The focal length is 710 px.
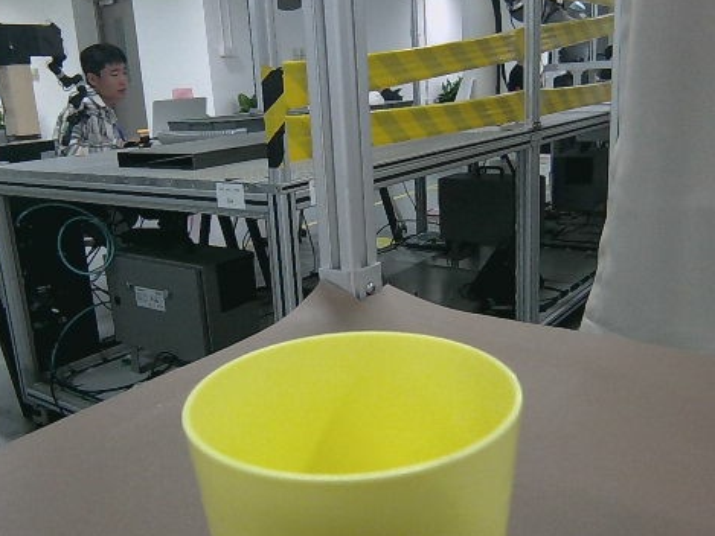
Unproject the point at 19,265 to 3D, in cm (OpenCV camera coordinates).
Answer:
(-104.1, -0.7, 216.3)

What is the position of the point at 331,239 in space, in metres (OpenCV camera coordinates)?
(-0.018, -0.020, 0.493)

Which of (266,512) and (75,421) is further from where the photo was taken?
(75,421)

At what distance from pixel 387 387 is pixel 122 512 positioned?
14.0 cm

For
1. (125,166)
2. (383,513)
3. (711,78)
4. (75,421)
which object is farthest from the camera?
(125,166)

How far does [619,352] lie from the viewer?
40.6cm

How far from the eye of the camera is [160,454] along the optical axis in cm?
32.0

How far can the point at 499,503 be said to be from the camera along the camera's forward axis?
6.00 inches

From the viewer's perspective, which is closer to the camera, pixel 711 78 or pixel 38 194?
pixel 711 78

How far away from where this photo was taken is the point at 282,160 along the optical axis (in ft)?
4.44

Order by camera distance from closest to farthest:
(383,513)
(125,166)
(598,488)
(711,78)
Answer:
(383,513), (598,488), (711,78), (125,166)

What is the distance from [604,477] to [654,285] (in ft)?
2.44

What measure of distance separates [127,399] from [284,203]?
3.278 feet

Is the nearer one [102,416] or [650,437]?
[650,437]

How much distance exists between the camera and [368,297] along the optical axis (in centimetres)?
49.5

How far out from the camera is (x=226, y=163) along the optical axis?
69.65 inches

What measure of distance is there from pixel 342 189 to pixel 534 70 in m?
1.91

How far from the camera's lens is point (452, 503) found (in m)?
0.14

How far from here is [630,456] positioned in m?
0.30

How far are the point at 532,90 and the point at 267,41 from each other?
1.18 metres

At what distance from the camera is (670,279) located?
95.6cm

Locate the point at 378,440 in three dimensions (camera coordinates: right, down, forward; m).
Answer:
(0.006, 0.051, 0.208)

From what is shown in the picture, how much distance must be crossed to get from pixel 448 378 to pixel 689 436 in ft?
0.58
